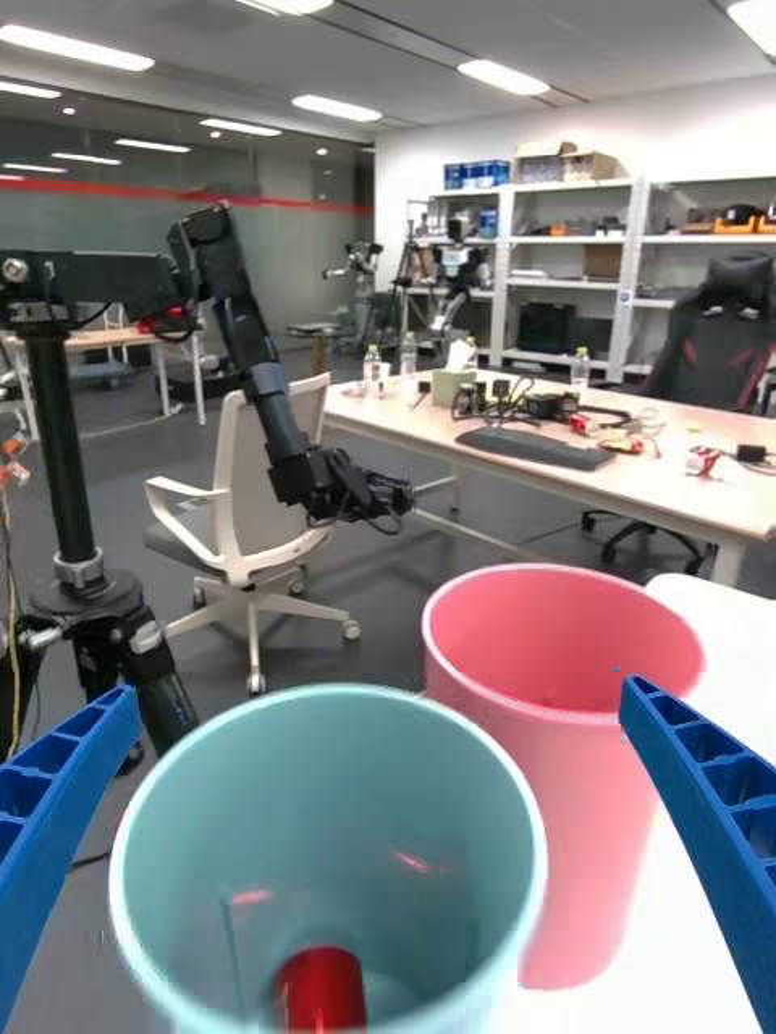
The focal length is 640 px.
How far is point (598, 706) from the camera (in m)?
0.445
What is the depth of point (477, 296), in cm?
753.8
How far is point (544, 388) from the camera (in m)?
2.436
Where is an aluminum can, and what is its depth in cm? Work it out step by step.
Position in the image: (320, 989)
Edges: (275, 994), (363, 986)
Apparent size = √((363 - 275)² + (994 - 986)²) = 88 px
True size ≈ 4.4 cm
Depth = focal length · true size / apparent size = 640 · 4.4 / 88 = 32.0 cm
